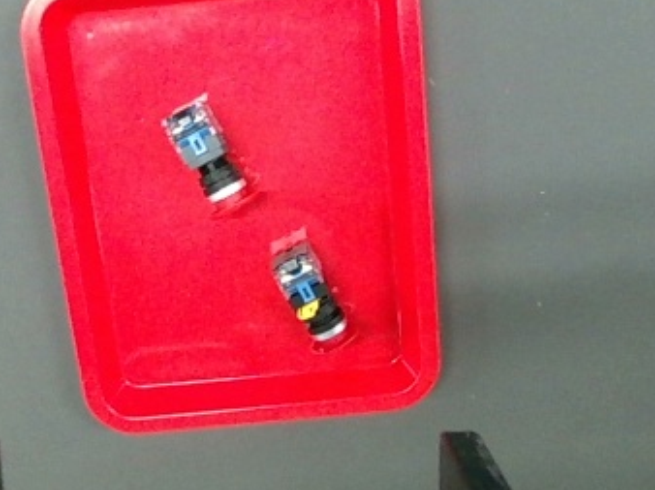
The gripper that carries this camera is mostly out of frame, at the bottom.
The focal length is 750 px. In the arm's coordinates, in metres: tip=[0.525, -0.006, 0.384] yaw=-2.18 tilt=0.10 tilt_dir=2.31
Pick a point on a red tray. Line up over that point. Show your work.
Red tray: at (297, 41)
Where the gripper would land: (269, 184)
Offset right in the image ≈ 0.022 m
Offset up in the image ≈ 0.102 m
Image right, in the arm's axes = (cos(yaw), sin(yaw)) = (cos(-2.18), sin(-2.18)) = (-0.572, -0.820)
Image up, in the arm's axes = (-sin(yaw), cos(yaw)) = (0.820, -0.572)
Move = offset right × image right + offset up × image up = 0.022 × (-0.572, -0.820) + 0.102 × (0.820, -0.572) = (0.071, -0.076) m
New position = tip + move = (0.525, -0.006) + (0.071, -0.076) = (0.596, -0.082) m
Length of the move = √(0.071² + (-0.076)²) = 0.104 m
Lined up to begin with (within 0.02 m)? 0.104 ≥ 0.02, so no
